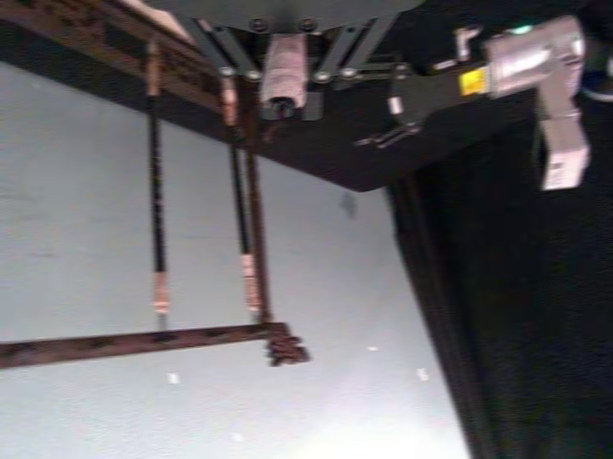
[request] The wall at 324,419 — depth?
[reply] The distance from the camera to the wall at 324,419 is 580 mm.
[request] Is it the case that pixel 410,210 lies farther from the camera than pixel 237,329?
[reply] yes
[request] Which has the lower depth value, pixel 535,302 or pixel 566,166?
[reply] Of pixel 535,302 and pixel 566,166, nearest the camera position is pixel 566,166.
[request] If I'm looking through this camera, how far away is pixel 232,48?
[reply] The distance between the lens and pixel 232,48 is 121 mm.
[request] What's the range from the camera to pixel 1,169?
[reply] Relative to the camera, pixel 1,169 sits at a depth of 378 mm.
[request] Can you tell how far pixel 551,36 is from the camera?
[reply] Looking through the camera, pixel 551,36 is about 335 mm away.
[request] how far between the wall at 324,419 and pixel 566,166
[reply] Measured in 3D, the distance from the wall at 324,419 to pixel 566,166 is 488 mm.
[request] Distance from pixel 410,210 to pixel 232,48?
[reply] The distance of pixel 232,48 from pixel 410,210 is about 928 mm.
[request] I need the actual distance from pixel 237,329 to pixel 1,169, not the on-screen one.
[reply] The straight-line distance between pixel 237,329 and pixel 1,169 is 298 mm.
